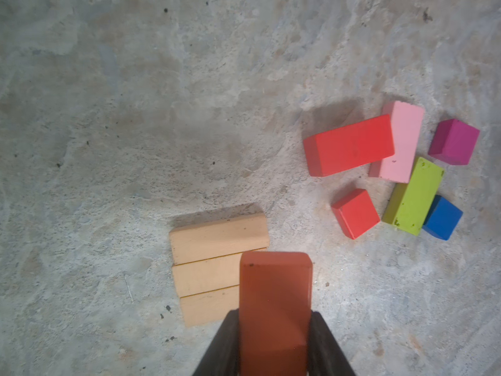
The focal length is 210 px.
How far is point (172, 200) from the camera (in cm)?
16.7
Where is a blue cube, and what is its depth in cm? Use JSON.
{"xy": [444, 216], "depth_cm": 19.3}
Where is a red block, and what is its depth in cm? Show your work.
Position in the image: (339, 149)
Opposite edges: (344, 126), (356, 166)
Size in the image = √((356 - 344)² + (166 - 126)²) = 42 px
Physical size ≈ 2.9 cm
Distance from the camera = focal length × physical size / size in the image = 210 × 2.9 / 42 = 14.5 cm
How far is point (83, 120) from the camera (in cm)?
15.1
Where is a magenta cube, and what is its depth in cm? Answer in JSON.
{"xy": [454, 140], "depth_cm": 18.3}
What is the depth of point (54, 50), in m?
0.143
